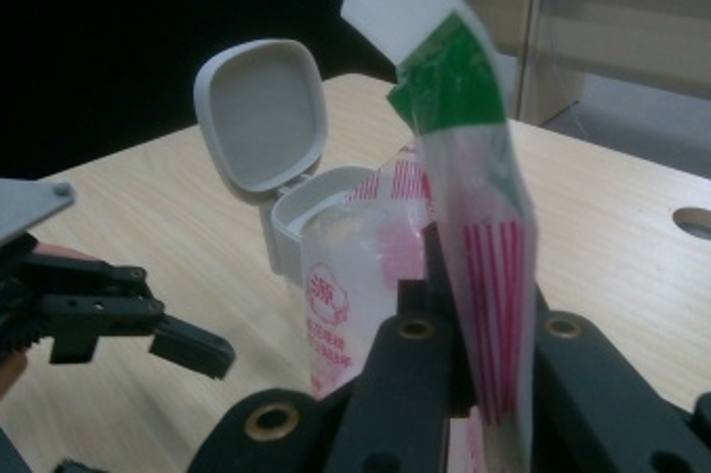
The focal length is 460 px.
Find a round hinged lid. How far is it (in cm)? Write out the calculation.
Position in the image: (259, 83)
Edges: (240, 47), (288, 179)
Size in the image = √((288 - 240)² + (179 - 47)²) = 140 px
True size ≈ 7.6 cm
Depth = focal length · true size / size in the image = 460 · 7.6 / 140 = 25.0 cm
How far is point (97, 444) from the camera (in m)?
0.247
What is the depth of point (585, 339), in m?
0.071
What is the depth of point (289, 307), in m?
0.326
